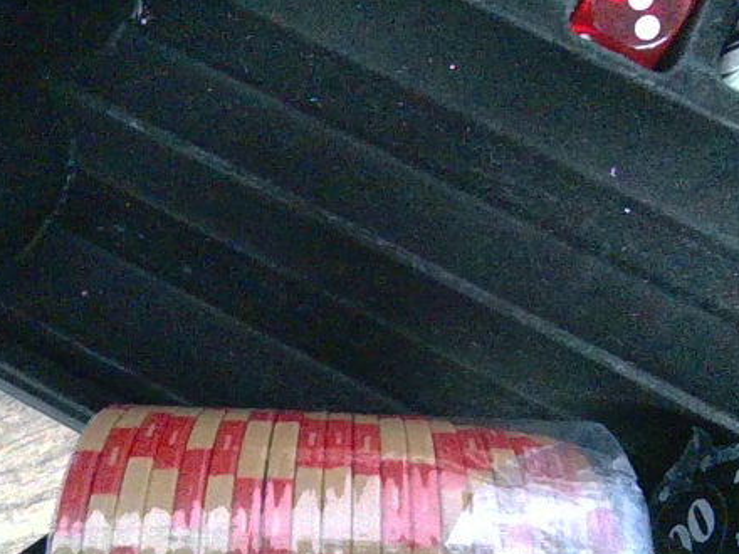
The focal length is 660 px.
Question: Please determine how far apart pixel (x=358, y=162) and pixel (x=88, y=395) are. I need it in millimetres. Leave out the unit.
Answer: 67

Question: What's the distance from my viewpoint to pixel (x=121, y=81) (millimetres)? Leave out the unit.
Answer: 129

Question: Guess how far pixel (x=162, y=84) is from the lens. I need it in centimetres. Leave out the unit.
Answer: 13.1

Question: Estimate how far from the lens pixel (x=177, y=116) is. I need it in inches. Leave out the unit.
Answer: 5.1

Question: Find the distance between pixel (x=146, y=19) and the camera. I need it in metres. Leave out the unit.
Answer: 0.133

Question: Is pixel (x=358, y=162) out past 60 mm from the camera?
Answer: Yes

